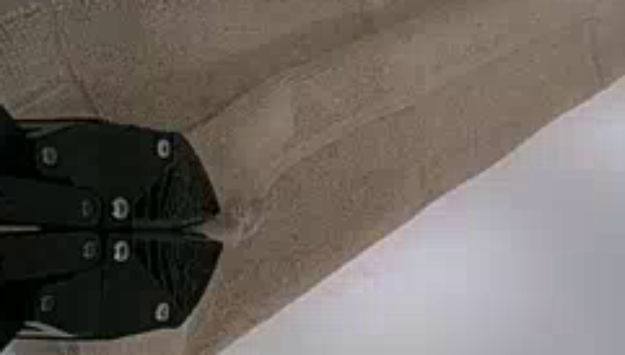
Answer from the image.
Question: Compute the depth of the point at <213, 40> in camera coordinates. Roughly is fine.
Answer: That's 26 centimeters.

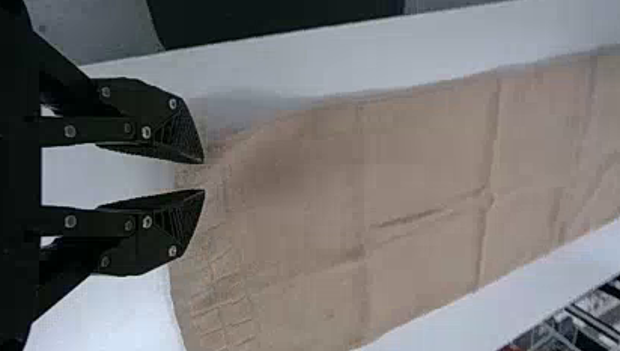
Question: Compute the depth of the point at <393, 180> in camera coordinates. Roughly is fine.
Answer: That's 37 centimeters.

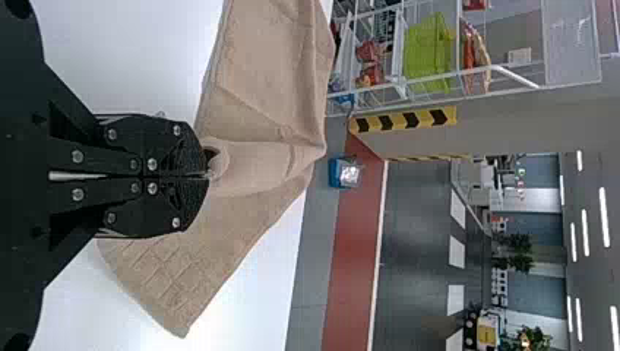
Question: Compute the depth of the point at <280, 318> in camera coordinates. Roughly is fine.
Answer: That's 52 centimeters.

